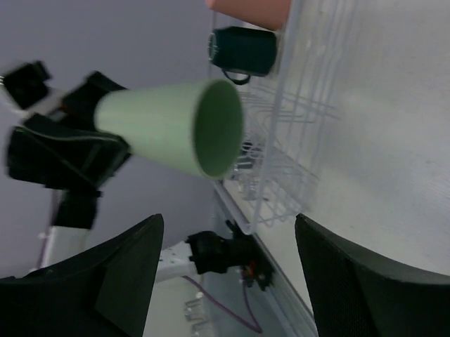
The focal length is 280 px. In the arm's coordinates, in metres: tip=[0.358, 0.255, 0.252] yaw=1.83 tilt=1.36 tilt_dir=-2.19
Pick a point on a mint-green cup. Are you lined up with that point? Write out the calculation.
Mint-green cup: pixel (185, 126)
Where the gripper would land, going straight down: right of the image
Gap right in the image ≈ -0.062 m
Gap up in the image ≈ 0.051 m
Image right, in the arm's axes = (cos(yaw), sin(yaw)) = (cos(1.83), sin(1.83)) = (-0.256, 0.967)
Image up, in the arm's axes = (-sin(yaw), cos(yaw)) = (-0.967, -0.256)
Move = gap right × image right + gap up × image up = -0.062 × (-0.256, 0.967) + 0.051 × (-0.967, -0.256) = (-0.033, -0.073) m
Goal = tip + move = (0.358, 0.255) + (-0.033, -0.073) = (0.325, 0.182) m
Length of the move = √((-0.033)² + (-0.073)²) = 0.080 m
Lined up (within 0.02 m)? 0.080 ≥ 0.02, so no
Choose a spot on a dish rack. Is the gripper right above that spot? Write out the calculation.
Dish rack: pixel (296, 83)
Where the gripper would land, going straight down: right of the image
Gap right in the image ≈ -0.283 m
Gap up in the image ≈ 0.167 m
Image right, in the arm's axes = (cos(yaw), sin(yaw)) = (cos(1.83), sin(1.83)) = (-0.256, 0.967)
Image up, in the arm's axes = (-sin(yaw), cos(yaw)) = (-0.967, -0.256)
Move = gap right × image right + gap up × image up = -0.283 × (-0.256, 0.967) + 0.167 × (-0.967, -0.256) = (-0.089, -0.316) m
Goal = tip + move = (0.358, 0.255) + (-0.089, -0.316) = (0.269, -0.061) m
Length of the move = √((-0.089)² + (-0.316)²) = 0.328 m
Lined up (within 0.02 m)? 0.328 ≥ 0.02, so no
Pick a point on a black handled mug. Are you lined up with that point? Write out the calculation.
Black handled mug: pixel (238, 49)
Where the gripper would land, going straight down: right of the image
Gap right in the image ≈ -0.306 m
Gap up in the image ≈ 0.223 m
Image right, in the arm's axes = (cos(yaw), sin(yaw)) = (cos(1.83), sin(1.83)) = (-0.256, 0.967)
Image up, in the arm's axes = (-sin(yaw), cos(yaw)) = (-0.967, -0.256)
Move = gap right × image right + gap up × image up = -0.306 × (-0.256, 0.967) + 0.223 × (-0.967, -0.256) = (-0.137, -0.353) m
Goal = tip + move = (0.358, 0.255) + (-0.137, -0.353) = (0.221, -0.098) m
Length of the move = √((-0.137)² + (-0.353)²) = 0.379 m
Lined up (within 0.02 m)? 0.379 ≥ 0.02, so no
